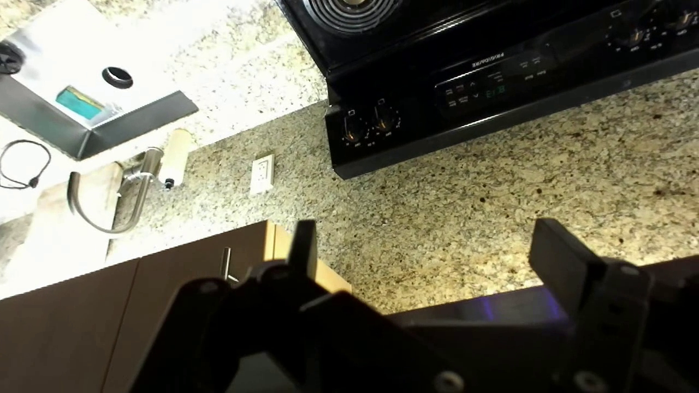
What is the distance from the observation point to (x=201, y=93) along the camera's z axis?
1095mm

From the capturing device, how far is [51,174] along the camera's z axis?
1.337 m

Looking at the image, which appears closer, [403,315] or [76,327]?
[403,315]

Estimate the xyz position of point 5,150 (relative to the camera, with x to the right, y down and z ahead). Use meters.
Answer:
(-1.063, -0.144, 1.230)

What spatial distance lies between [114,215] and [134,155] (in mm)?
197

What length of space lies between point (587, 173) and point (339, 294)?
0.764 metres

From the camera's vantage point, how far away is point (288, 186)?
101.9 centimetres

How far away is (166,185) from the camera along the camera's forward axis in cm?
110.2

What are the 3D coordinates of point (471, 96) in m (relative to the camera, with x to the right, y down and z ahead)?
(0.242, -0.205, 0.814)

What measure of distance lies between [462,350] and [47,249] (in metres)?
1.473

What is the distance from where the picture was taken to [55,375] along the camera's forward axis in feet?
2.040

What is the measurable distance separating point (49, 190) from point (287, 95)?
0.927 metres

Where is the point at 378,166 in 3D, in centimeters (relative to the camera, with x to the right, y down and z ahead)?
(5.8, -6.9, 88.4)

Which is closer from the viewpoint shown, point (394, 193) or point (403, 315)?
point (403, 315)

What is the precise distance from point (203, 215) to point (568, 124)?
0.908 metres

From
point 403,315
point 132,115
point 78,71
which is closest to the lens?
point 403,315

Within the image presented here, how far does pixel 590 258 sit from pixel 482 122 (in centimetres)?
71.1

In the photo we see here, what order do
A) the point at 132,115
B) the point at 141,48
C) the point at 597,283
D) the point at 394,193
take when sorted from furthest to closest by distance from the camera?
1. the point at 132,115
2. the point at 141,48
3. the point at 394,193
4. the point at 597,283

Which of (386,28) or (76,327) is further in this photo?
(386,28)

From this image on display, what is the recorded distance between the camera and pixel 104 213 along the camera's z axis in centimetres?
119.0

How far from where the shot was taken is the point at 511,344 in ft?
0.297

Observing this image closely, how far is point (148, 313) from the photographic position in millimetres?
608

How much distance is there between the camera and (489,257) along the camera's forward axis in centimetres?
72.1
